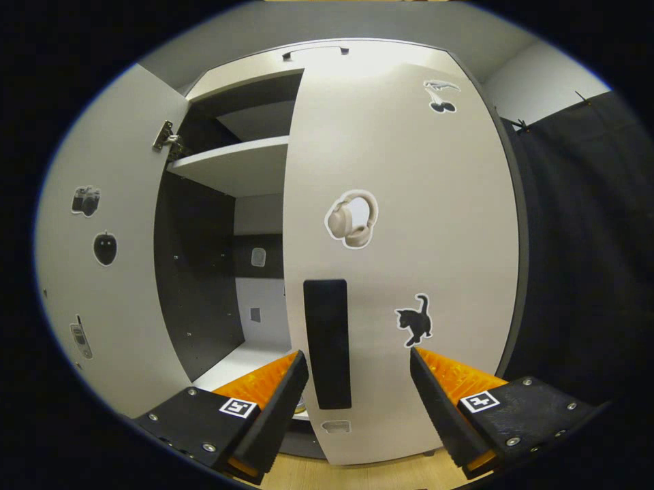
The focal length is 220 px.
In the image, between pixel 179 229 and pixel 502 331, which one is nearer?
pixel 502 331

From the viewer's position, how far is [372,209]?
176 mm

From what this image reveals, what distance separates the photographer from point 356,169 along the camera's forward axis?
17.8 cm

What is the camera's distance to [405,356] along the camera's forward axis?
17.1cm

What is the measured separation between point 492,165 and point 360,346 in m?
0.26

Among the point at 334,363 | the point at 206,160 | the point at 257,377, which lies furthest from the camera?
the point at 206,160

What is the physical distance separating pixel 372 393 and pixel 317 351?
0.348 feet

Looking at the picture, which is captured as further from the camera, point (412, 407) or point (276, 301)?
point (276, 301)

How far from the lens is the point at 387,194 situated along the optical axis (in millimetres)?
176

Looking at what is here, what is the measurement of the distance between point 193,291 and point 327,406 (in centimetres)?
37.8

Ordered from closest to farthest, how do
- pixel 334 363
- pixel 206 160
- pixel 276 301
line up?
pixel 334 363 → pixel 206 160 → pixel 276 301

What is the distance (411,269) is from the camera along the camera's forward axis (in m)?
0.17

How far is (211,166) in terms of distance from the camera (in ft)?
1.14

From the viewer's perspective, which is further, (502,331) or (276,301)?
(276,301)

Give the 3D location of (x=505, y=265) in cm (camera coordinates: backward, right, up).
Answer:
(-16.7, 18.5, -2.4)

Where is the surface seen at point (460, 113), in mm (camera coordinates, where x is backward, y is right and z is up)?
(-176, 152, 183)

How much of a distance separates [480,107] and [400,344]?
343mm

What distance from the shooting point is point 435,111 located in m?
0.18

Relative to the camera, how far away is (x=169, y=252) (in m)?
0.33

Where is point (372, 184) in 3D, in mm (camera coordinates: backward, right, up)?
(-177, 38, 59)

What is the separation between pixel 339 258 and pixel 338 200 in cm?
5.5

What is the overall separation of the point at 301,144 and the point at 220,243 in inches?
16.58

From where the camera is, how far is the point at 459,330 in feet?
0.55
